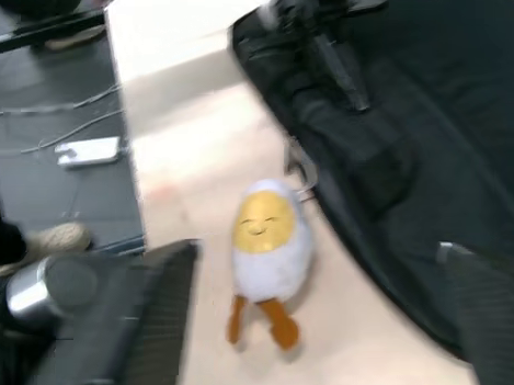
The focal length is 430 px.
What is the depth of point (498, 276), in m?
0.080
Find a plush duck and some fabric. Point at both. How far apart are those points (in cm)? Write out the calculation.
Plush duck: at (273, 238), depth ~ 27.3 cm
Fabric: at (492, 145), depth ~ 31.8 cm
Difference in the image plane ~ 17.6 cm
Depth difference = 31.8 - 27.3 = 4.5 cm
Distance = sqrt(difference in the image plane**2 + depth difference**2) = sqrt(17.6**2 + 4.5**2) = 18.2 cm
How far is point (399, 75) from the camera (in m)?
0.355
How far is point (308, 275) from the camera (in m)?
0.292
